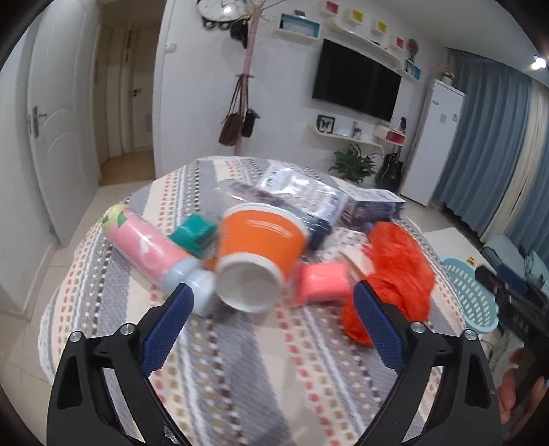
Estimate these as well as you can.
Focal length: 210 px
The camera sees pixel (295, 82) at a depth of 149.4cm.
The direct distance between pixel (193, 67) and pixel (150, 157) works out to 152.9cm.
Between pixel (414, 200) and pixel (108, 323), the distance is 301.5cm.
